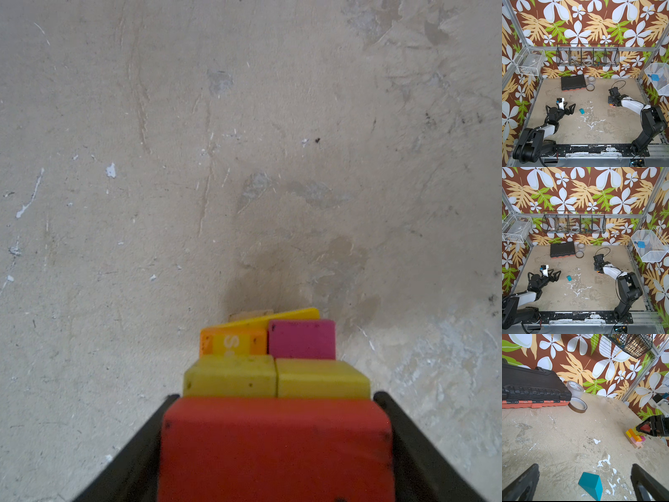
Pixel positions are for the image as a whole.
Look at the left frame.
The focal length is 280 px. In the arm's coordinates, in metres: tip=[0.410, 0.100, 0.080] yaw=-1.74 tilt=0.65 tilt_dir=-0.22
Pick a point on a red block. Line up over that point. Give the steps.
Red block: pixel (275, 448)
Spot straight below the gripper: (273, 410)
Gap right in the image ≈ 0.000 m
Gap up in the image ≈ 0.000 m
Image right, in the arm's axes = (cos(yaw), sin(yaw)) = (cos(-1.74), sin(-1.74)) = (-0.168, -0.986)
Image up, in the arm's axes = (-sin(yaw), cos(yaw)) = (0.986, -0.168)
Move = gap right × image right + gap up × image up = 0.000 × (-0.168, -0.986) + 0.000 × (0.986, -0.168) = (0.000, 0.000) m
Goal = tip + move = (0.410, 0.100) + (0.000, 0.000) = (0.410, 0.100) m
Distance to move = √(0.000² + 0.000²) = 0.000 m
Lined up to begin with (within 0.02 m)? 0.000 < 0.02, so yes
